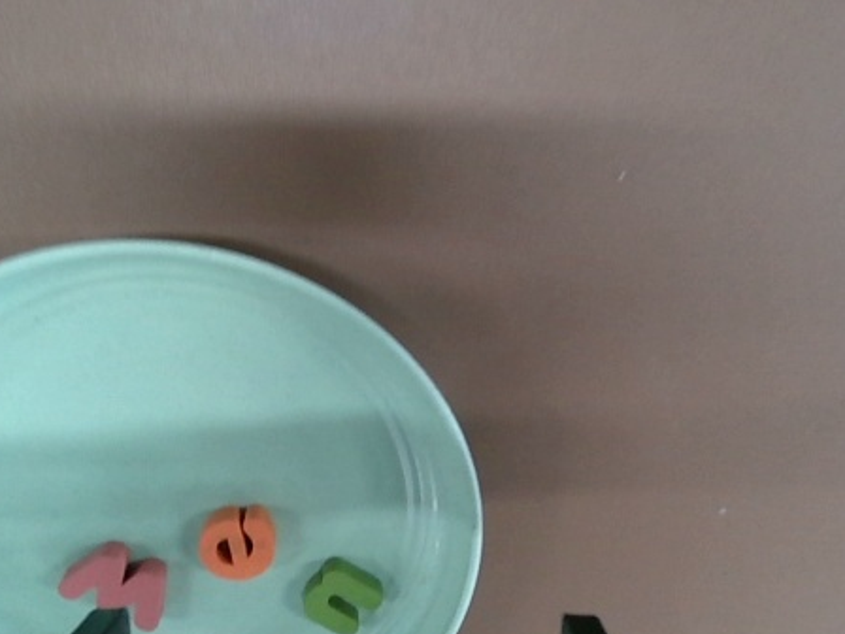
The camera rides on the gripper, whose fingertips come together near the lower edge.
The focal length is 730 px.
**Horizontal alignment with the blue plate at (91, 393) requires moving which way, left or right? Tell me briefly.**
The blue plate? left.

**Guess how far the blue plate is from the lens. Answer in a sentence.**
I'd estimate 22.9 centimeters.

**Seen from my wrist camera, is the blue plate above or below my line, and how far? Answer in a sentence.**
It's 4.2 centimeters up.

